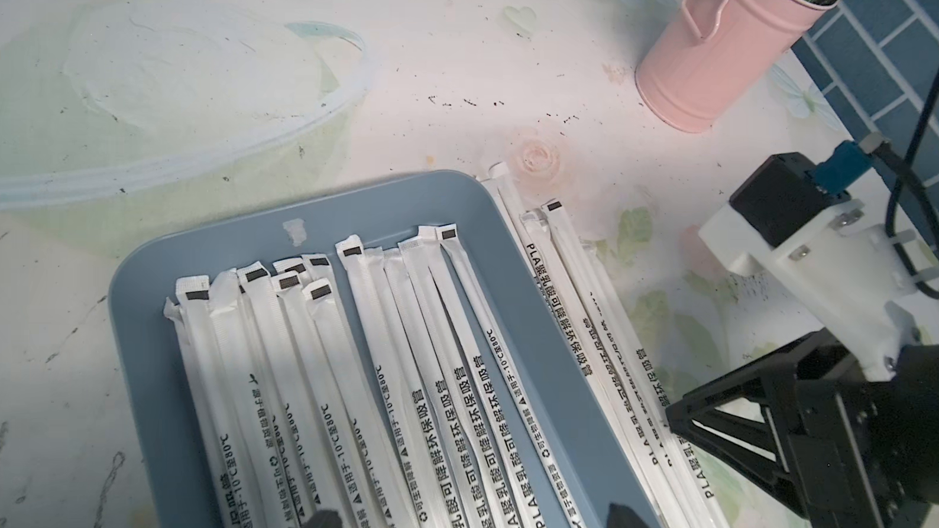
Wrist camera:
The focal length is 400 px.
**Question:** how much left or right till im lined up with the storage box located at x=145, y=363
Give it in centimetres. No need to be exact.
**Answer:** left by 14

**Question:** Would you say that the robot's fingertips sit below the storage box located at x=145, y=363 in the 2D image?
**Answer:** yes

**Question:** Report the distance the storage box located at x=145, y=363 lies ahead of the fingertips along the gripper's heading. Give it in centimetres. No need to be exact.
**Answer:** 7

